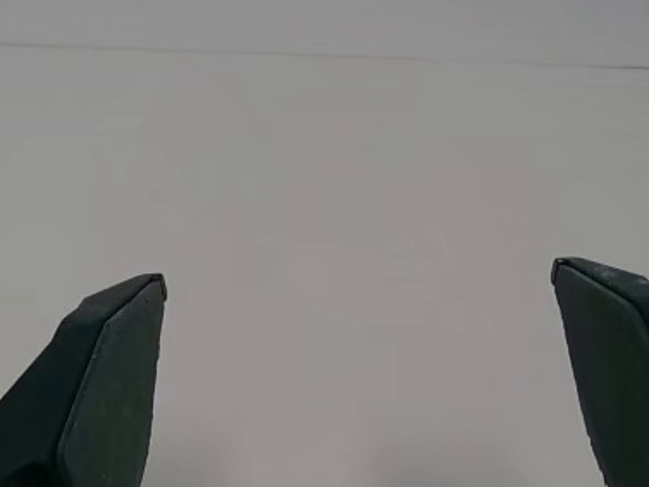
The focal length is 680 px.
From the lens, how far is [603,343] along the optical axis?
101 mm

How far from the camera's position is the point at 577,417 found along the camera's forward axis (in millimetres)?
210

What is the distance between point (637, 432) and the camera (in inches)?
3.54

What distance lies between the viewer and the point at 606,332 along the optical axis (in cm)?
10.0

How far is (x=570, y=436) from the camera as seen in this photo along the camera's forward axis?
0.204 m

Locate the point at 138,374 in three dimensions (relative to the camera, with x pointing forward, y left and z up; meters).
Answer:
(0.108, 0.030, -0.021)

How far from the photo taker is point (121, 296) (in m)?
0.107

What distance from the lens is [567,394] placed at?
8.53 inches

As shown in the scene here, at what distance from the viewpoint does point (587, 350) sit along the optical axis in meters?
0.107

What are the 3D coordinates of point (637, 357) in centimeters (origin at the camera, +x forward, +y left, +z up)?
(9.1, -4.2, -1.5)

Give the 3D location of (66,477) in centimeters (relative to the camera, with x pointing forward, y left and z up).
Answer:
(7.7, 3.0, -2.7)

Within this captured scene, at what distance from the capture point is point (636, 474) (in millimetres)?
90
